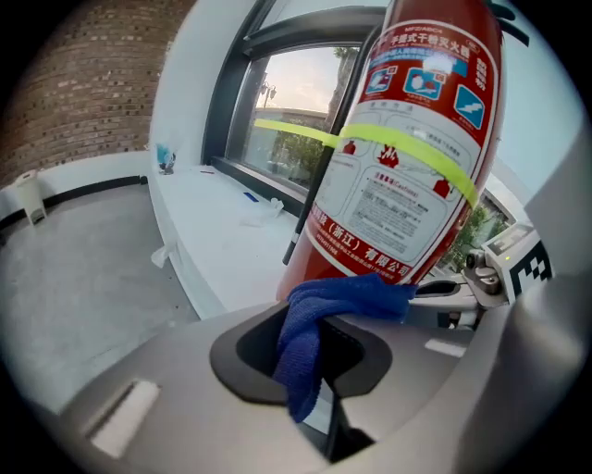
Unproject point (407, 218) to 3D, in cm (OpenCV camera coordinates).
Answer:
(6.1, -0.9, 6.3)

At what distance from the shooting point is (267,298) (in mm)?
172

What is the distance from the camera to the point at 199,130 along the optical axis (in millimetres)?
509

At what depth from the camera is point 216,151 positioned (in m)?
0.62

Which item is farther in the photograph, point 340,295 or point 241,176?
point 241,176

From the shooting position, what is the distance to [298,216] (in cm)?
40.7

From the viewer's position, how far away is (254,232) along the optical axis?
0.29 metres

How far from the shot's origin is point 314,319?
0.08 meters

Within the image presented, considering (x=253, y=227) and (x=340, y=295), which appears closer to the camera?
(x=340, y=295)

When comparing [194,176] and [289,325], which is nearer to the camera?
[289,325]

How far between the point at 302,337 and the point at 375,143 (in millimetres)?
126

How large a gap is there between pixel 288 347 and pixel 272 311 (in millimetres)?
27

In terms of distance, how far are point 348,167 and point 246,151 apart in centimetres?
81.9

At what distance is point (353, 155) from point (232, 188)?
47.7cm

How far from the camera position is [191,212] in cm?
27.3

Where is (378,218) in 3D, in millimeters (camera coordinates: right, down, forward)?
(47, -9, 72)

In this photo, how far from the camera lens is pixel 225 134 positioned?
0.60m

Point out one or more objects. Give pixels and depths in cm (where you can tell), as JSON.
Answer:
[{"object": "blue microfibre cloth", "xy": [347, 297], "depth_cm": 8.9}, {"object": "yellow-green band", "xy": [407, 149]}, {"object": "printed label", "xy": [388, 214], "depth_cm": 6.8}]
